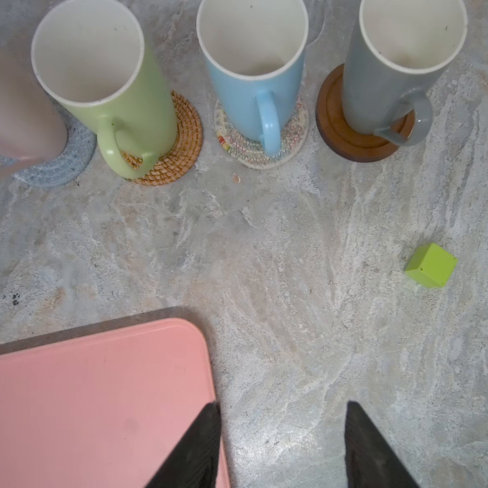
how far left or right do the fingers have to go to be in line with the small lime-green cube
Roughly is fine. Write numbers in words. right: six inches
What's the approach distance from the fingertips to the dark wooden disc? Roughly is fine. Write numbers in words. ten inches
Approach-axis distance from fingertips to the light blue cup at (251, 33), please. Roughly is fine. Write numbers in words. nine inches
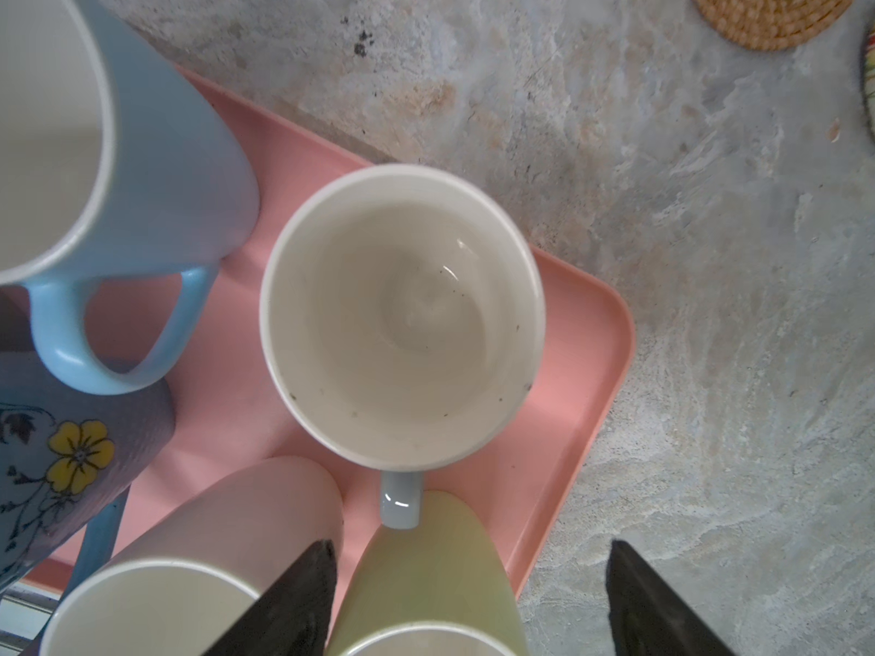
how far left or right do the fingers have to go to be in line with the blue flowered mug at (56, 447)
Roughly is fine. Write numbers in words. left: six inches
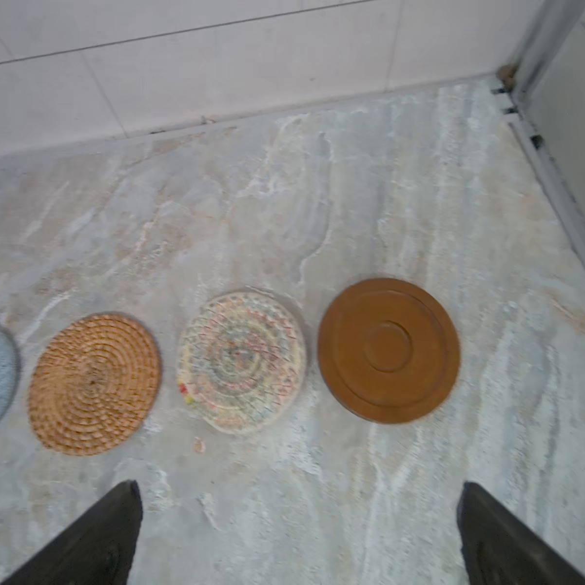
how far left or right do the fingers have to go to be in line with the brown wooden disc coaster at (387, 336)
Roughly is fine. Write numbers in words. right: three inches
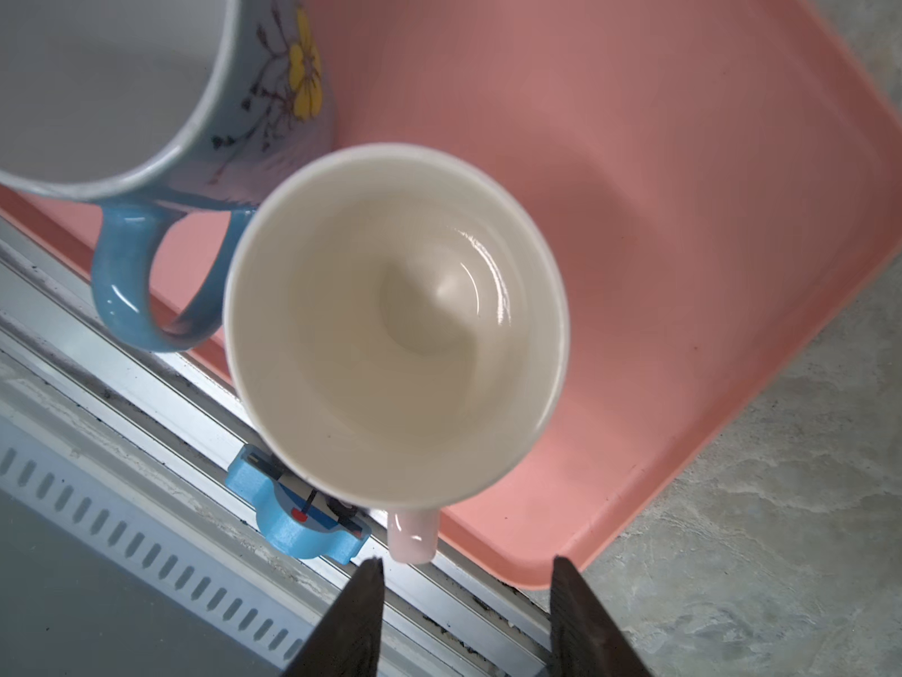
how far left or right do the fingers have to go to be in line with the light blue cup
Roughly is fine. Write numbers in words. left: two inches
